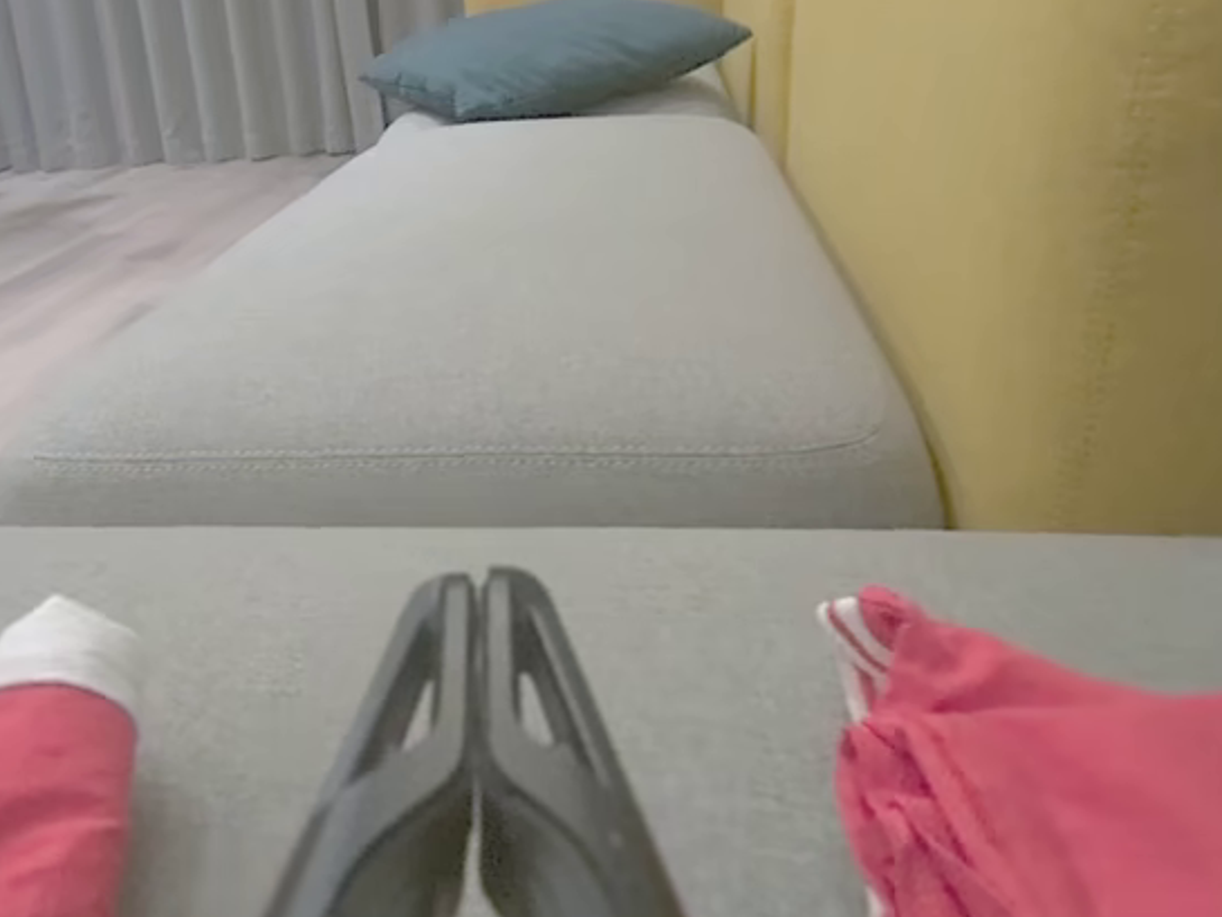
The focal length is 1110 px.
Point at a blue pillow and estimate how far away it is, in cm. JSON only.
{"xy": [548, 57], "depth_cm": 158.4}
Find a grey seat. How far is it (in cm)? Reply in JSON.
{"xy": [528, 337], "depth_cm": 66.2}
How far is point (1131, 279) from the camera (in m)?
0.459
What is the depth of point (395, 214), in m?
0.987
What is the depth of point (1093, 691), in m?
0.241
